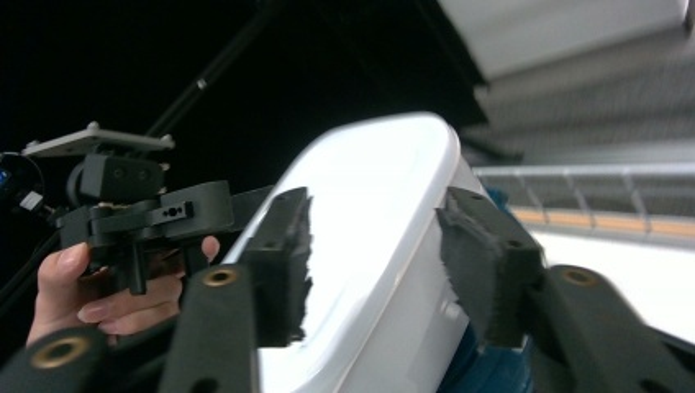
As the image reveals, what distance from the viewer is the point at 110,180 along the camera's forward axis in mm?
245

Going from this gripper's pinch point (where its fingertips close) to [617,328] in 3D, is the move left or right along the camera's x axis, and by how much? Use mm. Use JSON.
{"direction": "right", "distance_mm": 34}

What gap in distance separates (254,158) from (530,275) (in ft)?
3.80

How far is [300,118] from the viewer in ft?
4.00

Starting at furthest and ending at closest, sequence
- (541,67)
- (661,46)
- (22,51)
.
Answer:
1. (541,67)
2. (661,46)
3. (22,51)

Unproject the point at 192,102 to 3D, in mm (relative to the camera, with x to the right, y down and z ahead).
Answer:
(-448, -272, 1030)

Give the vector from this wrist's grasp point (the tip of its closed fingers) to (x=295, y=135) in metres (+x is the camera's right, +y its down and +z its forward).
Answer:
(-0.184, -0.216, 1.112)

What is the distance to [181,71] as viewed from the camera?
3.432 ft

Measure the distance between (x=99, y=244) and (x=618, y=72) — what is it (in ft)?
4.76

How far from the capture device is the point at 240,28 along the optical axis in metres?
1.10

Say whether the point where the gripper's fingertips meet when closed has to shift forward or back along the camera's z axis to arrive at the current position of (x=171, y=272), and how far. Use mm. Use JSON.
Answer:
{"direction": "forward", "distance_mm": 163}

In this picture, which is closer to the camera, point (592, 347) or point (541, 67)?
point (592, 347)

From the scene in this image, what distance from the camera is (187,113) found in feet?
3.42

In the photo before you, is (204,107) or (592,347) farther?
(204,107)

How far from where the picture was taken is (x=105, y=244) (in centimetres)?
21.6

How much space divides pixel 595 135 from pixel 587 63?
1.212ft

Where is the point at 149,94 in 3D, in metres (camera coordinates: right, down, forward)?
(-0.568, -0.294, 1.021)

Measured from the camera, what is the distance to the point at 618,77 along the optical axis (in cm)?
113.2

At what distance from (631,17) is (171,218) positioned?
4.843ft

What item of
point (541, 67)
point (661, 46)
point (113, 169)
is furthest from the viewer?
point (541, 67)

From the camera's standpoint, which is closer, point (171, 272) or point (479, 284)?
point (479, 284)

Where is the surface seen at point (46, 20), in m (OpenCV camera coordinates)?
(-0.762, -0.446, 0.900)

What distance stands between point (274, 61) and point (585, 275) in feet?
3.89

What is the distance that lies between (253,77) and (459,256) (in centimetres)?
113.9

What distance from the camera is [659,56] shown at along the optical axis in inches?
42.43

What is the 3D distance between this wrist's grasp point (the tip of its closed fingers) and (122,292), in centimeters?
23.3

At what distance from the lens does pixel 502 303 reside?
2.98 inches
